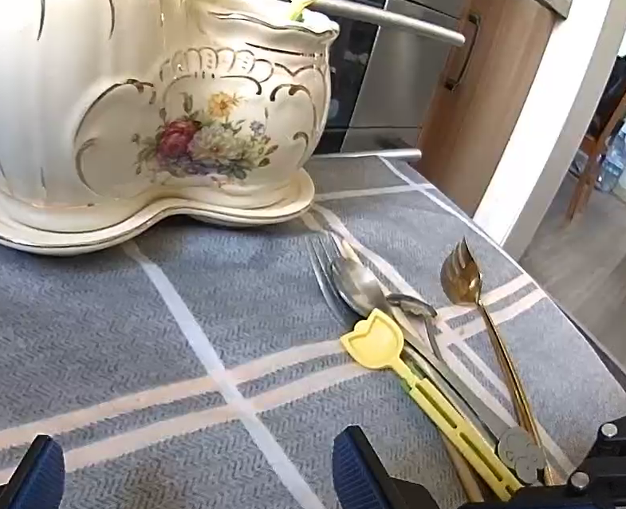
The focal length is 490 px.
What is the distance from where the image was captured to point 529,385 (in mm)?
240

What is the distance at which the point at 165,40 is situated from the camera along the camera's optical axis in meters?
0.166

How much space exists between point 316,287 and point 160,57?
0.133 meters

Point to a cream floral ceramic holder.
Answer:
[137, 84]

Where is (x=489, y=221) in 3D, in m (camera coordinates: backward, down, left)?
(-1.251, -0.096, -0.472)

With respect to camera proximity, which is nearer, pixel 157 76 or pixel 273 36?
pixel 157 76

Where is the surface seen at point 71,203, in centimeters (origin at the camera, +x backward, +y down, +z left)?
(-18.4, -2.3, 9.8)

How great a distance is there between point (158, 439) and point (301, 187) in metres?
0.167

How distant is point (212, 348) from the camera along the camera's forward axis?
0.193 meters

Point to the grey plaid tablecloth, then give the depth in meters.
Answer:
[120, 349], 0.177 meters

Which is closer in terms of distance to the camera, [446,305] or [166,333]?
[166,333]

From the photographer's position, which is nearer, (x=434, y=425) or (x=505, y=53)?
(x=434, y=425)

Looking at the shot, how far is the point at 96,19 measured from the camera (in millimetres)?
140

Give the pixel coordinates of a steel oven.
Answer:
[360,29]

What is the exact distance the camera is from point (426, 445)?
18.8 centimetres

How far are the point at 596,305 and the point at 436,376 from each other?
1660 mm

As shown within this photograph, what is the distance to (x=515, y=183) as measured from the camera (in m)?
1.173

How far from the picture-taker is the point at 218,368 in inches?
7.30

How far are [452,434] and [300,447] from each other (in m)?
0.065

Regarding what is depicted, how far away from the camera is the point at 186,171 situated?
0.219 meters
